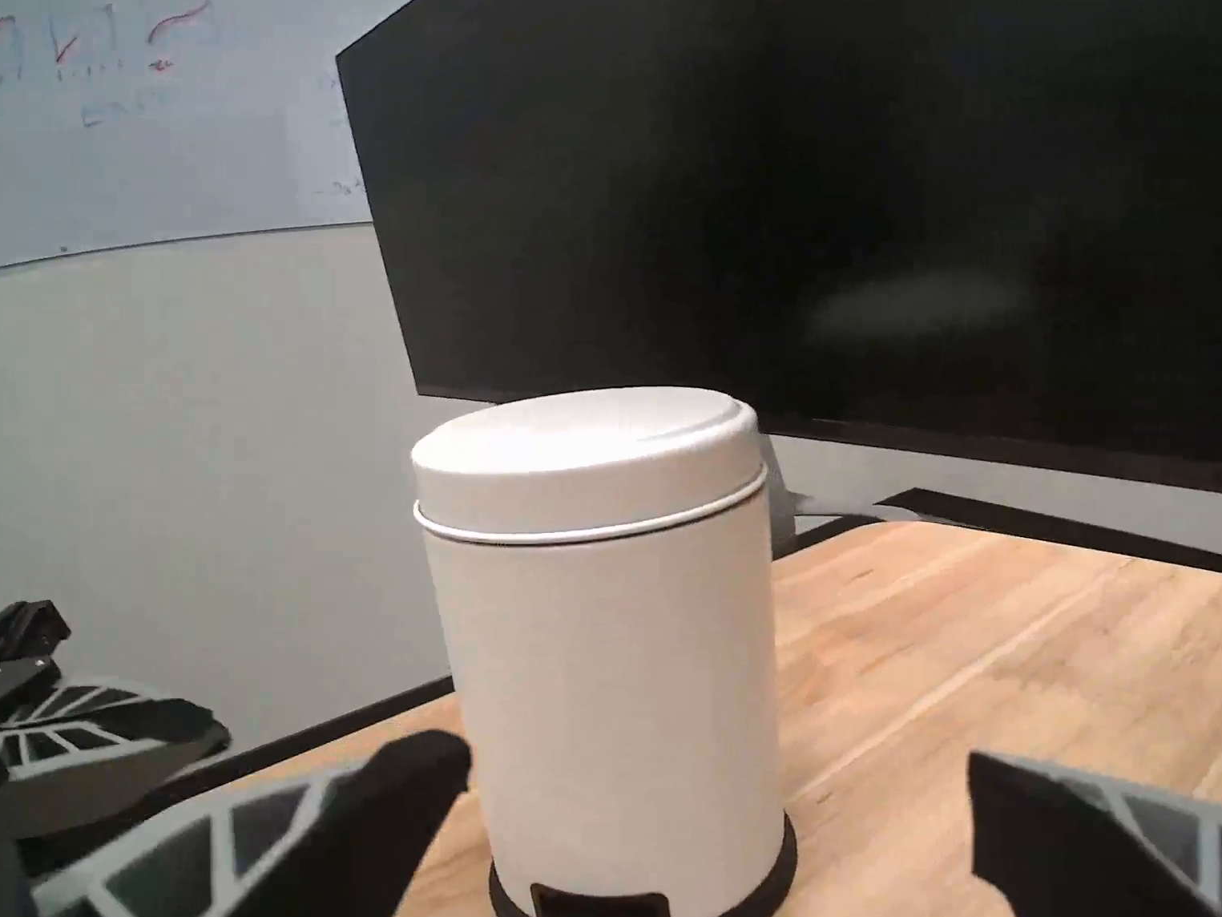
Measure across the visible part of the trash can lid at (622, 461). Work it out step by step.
Actual size ~ 14.9 cm
Opposite edges: (416, 481), (760, 448)
Size in the image = sqrt((760 - 416)**2 + (481 - 448)**2) = 346 px
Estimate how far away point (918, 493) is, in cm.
331.2
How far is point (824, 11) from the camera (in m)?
0.37
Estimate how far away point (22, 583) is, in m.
1.37
